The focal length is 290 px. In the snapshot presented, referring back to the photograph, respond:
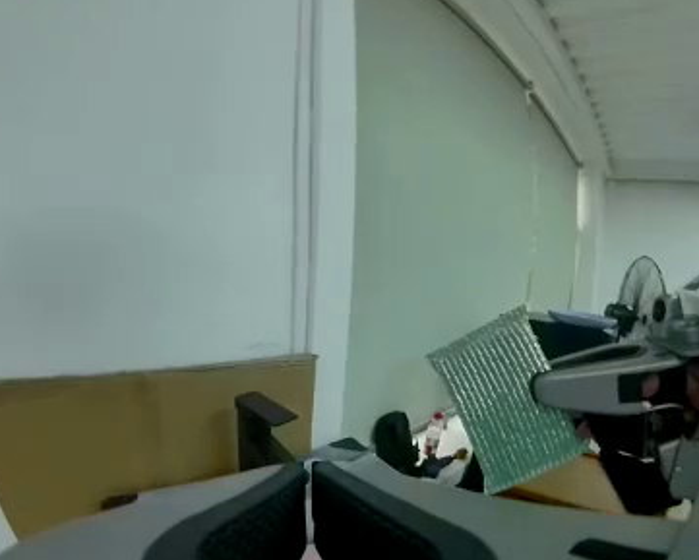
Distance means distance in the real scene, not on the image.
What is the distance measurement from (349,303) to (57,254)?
0.526 metres

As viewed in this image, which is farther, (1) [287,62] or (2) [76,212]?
(1) [287,62]

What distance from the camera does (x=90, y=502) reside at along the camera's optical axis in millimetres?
271

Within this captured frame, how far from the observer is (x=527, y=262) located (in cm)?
180.0

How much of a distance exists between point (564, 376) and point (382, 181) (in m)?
0.845

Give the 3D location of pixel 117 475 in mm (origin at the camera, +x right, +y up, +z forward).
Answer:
(-364, -306, 309)

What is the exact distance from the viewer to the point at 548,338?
35.94 inches

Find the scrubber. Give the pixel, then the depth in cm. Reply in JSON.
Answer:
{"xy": [512, 398], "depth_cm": 20.3}

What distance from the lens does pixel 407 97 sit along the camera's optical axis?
3.291 ft

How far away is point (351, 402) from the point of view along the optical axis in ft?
2.962

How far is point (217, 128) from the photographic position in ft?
1.477

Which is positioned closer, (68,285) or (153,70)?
(68,285)

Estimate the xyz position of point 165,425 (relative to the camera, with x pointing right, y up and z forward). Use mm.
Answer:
(-289, -228, 368)

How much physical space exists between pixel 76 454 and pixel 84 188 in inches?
16.06

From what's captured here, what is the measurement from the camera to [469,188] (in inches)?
50.57

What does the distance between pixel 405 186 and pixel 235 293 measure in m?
0.740

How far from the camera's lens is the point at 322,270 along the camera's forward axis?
565 millimetres

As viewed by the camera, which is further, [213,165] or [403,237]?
[403,237]
